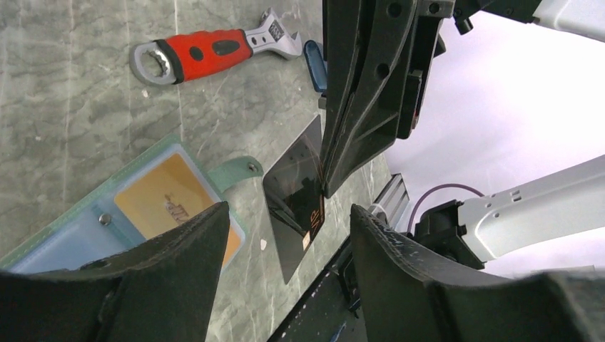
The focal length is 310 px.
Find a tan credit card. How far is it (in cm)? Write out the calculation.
Pixel: (165, 199)
Edges: (132, 222), (196, 176)
Size in pixels = √((196 − 132)² + (222 − 176)²) = 79 px
Actual size ≈ 5.3 cm
Depth = focal length × actual size ÷ size in pixels = 310 × 5.3 ÷ 79 = 20.8 cm
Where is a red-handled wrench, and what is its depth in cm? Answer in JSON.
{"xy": [194, 55], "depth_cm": 24.9}
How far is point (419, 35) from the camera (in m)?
0.195
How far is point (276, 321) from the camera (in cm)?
28.0
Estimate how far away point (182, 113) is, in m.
0.245
